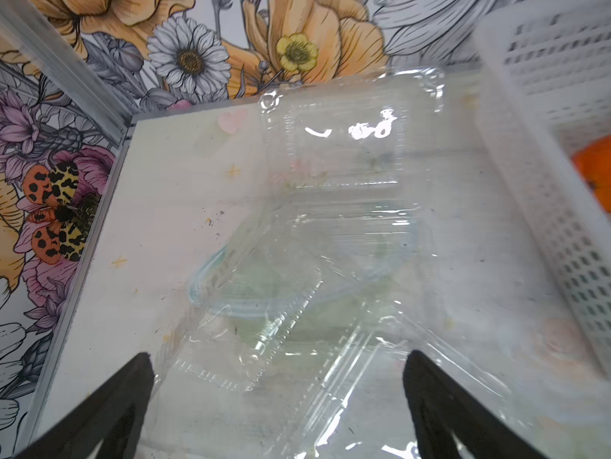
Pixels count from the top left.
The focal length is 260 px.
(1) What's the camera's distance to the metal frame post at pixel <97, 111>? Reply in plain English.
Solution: Approximately 40.9 cm.
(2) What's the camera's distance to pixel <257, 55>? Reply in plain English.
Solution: Approximately 38.0 cm.
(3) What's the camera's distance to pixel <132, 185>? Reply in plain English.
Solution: Approximately 39.8 cm.
